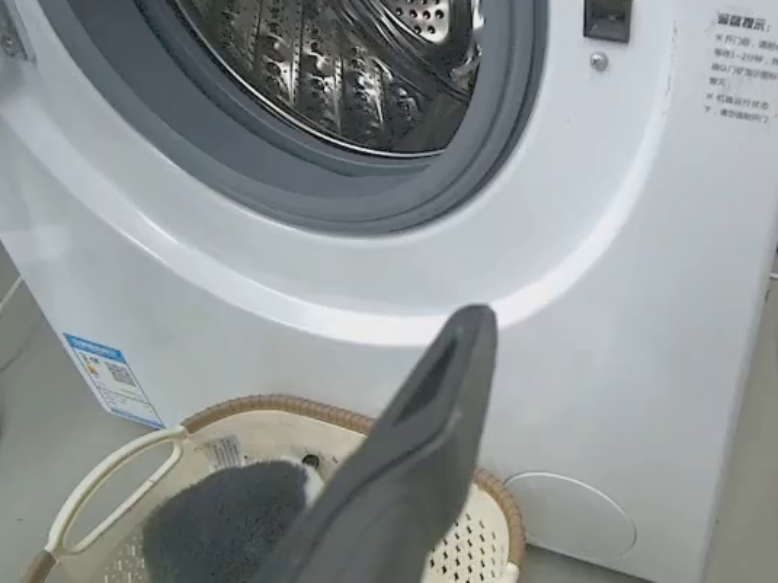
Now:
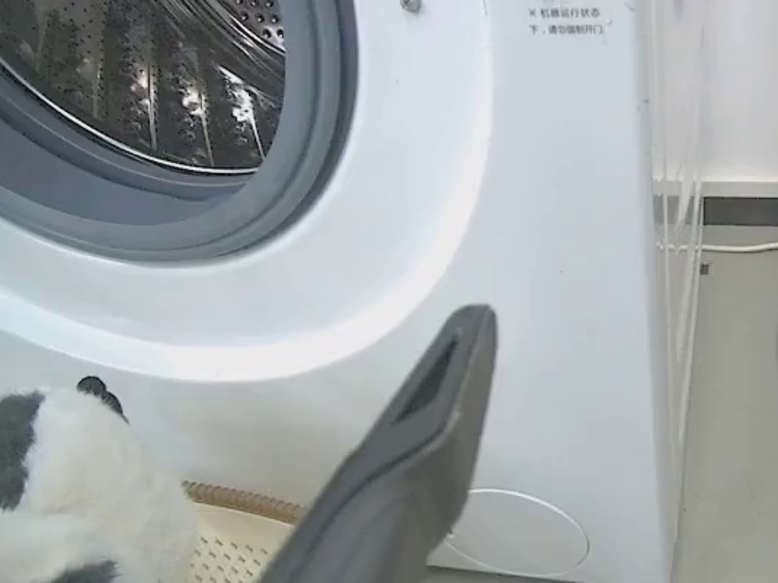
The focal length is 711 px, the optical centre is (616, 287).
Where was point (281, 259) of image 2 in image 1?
[424, 245]
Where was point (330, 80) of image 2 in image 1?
[510, 109]
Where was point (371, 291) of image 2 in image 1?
[496, 288]
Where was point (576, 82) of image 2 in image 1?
[733, 157]
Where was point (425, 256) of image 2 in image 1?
[555, 269]
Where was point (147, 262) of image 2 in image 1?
[299, 225]
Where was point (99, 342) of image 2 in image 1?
[237, 285]
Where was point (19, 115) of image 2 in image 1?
[201, 73]
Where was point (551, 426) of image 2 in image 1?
[630, 432]
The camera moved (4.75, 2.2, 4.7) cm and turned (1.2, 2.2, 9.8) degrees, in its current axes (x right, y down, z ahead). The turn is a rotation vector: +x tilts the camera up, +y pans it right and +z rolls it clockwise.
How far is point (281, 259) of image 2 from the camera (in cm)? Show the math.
Same point in image 1: (424, 245)
Lens distortion: small
Corrected for the turn = (424, 245) rotated by (-1.2, -2.2, -9.8) degrees = (391, 295)
Shift in x = 391 - 281 = 110 px
Pixels from centre = 391 - 616 = -225 px
Depth = (focal length × move right - pixels from centre × move ahead) / shift = (711 × 4.75 - (-225) × 4.7) / 110 = (3377.25 - (-1057.5)) / 110 = 4434.75 / 110 = 40.3 cm
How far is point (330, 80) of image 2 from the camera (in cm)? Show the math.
Same point in image 1: (510, 109)
Lens distortion: small
Corrected for the turn = (510, 109) rotated by (-1.2, -2.2, -9.8) degrees = (455, 146)
Shift in x = 455 - 330 = 125 px
Pixels from centre = 455 - 616 = -161 px
Depth = (focal length × move right - pixels from centre × move ahead) / shift = (711 × 4.75 - (-161) × 4.7) / 125 = (3377.25 - (-756.7)) / 125 = 4133.95 / 125 = 33.1 cm
